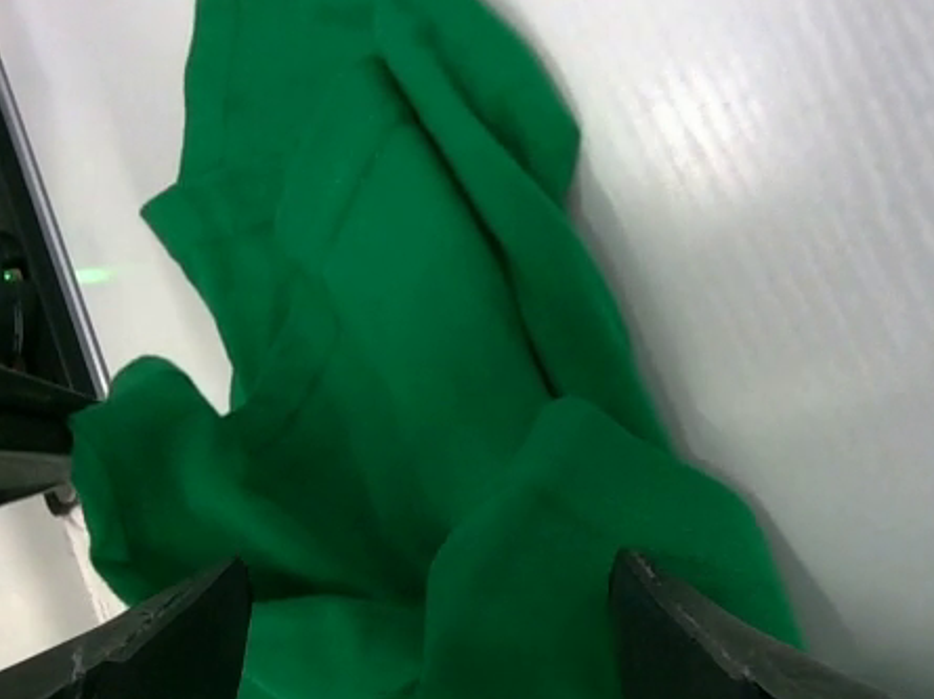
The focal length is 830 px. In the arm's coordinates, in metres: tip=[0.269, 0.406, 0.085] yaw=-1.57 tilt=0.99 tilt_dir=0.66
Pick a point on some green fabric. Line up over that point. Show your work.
Green fabric: at (437, 458)
Going straight down, the gripper lands at: (443, 568)
Gap right in the image ≈ -0.035 m
Gap up in the image ≈ 0.013 m
Image right, in the arm's axes = (cos(yaw), sin(yaw)) = (cos(-1.57), sin(-1.57)) = (0.001, -1.000)
Image up, in the arm's axes = (-sin(yaw), cos(yaw)) = (1.000, 0.001)
Move = gap right × image right + gap up × image up = -0.035 × (0.001, -1.000) + 0.013 × (1.000, 0.001) = (0.013, 0.035) m
Target = tip + move = (0.269, 0.406) + (0.013, 0.035) = (0.282, 0.441) m
Distance to move = √(0.013² + 0.035²) = 0.037 m
Already lined up (within 0.02 m)? 0.037 ≥ 0.02, so no
